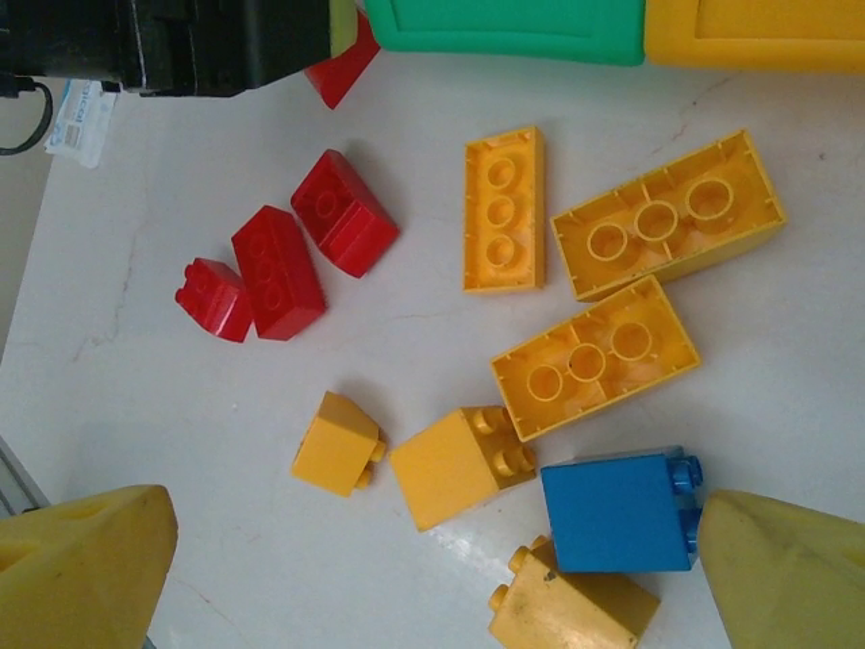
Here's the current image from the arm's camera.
The sideways direction that takes the gripper toward the yellow brick at <469, 456> is right.
The blue brick at <623, 513> reaches the yellow brick at <469, 456> after moving, by the camera's directions, 0.043 m to the left, 0.009 m up and 0.030 m forward.
